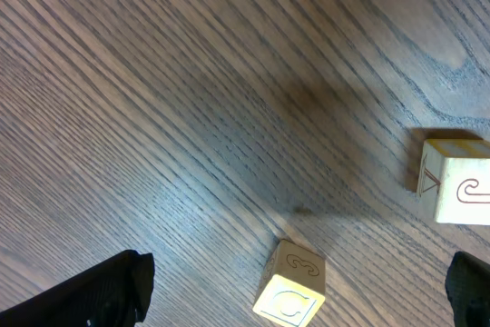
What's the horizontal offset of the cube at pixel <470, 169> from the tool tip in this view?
75 mm right

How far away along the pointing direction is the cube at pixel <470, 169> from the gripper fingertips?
36 mm

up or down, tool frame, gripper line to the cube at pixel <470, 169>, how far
18 mm up

